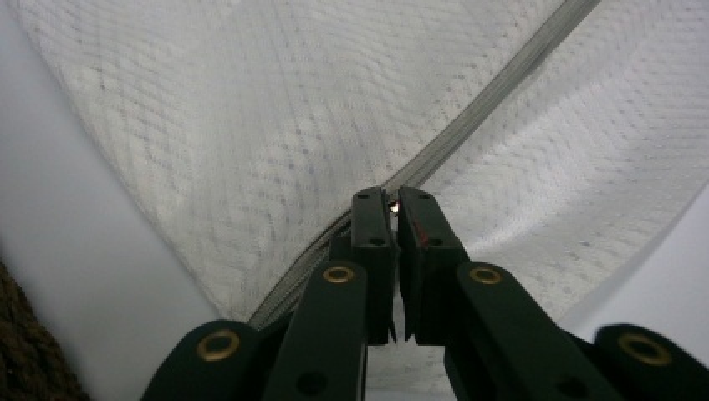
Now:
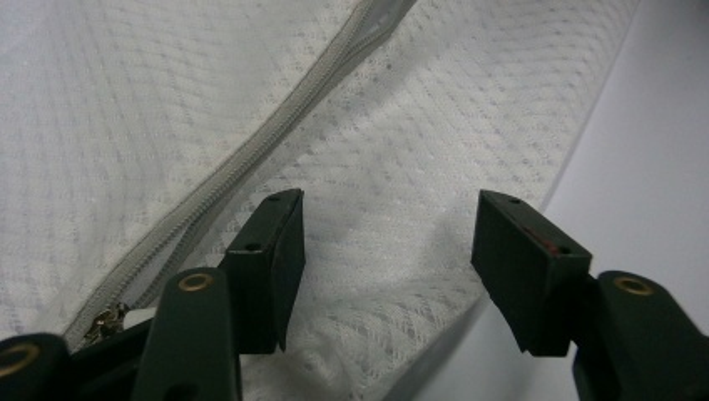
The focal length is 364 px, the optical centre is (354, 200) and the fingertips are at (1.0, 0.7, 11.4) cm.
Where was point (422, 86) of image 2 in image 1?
[560, 112]
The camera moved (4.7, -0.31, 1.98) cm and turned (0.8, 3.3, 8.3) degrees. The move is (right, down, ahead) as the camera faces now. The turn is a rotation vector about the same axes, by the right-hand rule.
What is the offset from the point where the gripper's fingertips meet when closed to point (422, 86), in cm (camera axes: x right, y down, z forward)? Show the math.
Same point in image 1: (560, 112)
Lens distortion: small
With the camera's turn undone = (560, 112) rotated by (-0.8, -3.3, -8.3) degrees = (519, 93)
Parallax in x = 519 - 422 = 97 px
Pixels from centre = 519 - 354 = 165 px
Depth = (focal length * move right - pixels from centre * move ahead) / parallax = (364 * 4.7 - 165 * 1.98) / 97 = (1710.8 - 326.7) / 97 = 1384.1 / 97 = 14.3 cm
Right of the camera = (x - centre x) * depth / focal length = (422 - 354) * 14.3 / 364 = 2.7 cm
Down from the camera = (y - centre y) * depth / focal length = (86 - 200) * 14.3 / 364 = -4.5 cm
Offset = (right, down, depth) - fingertips = (2.7, -4.5, 14.3) - (1.0, 0.7, 11.4) = (1.7, -5.2, 2.9) cm
Is that point where the fingertips would close? no
